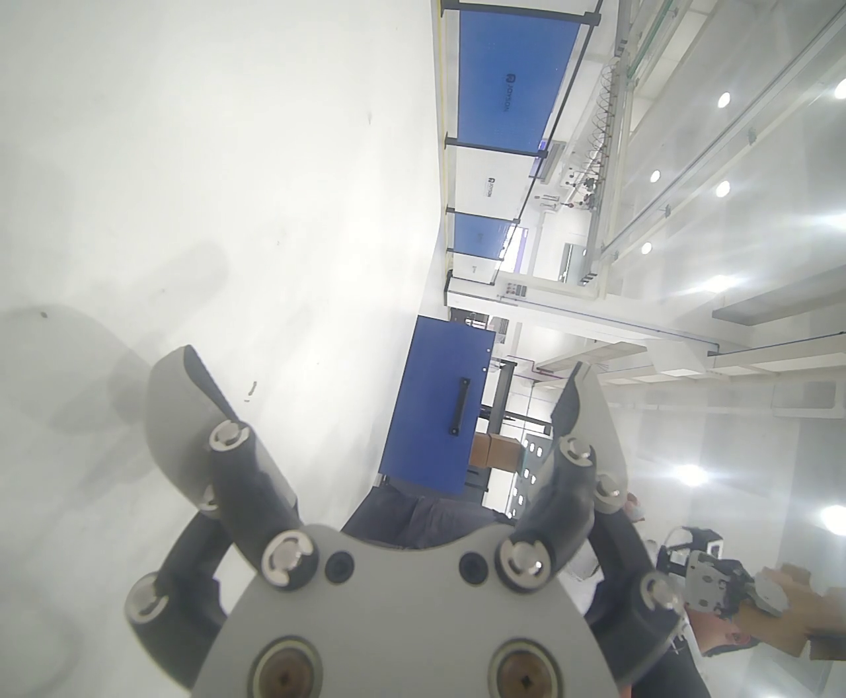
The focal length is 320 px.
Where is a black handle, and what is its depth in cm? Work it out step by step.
Location: (459, 406)
Edges: (454, 435), (466, 377)
Apparent size = sqrt((466 - 454)^2 + (435 - 377)^2) = 59 px
True size: about 14.0 cm
Depth = focal length * true size / apparent size = 320 * 14.0 / 59 = 75.9 cm
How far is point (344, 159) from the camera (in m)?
0.209
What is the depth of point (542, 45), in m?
2.399
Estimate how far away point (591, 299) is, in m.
5.789
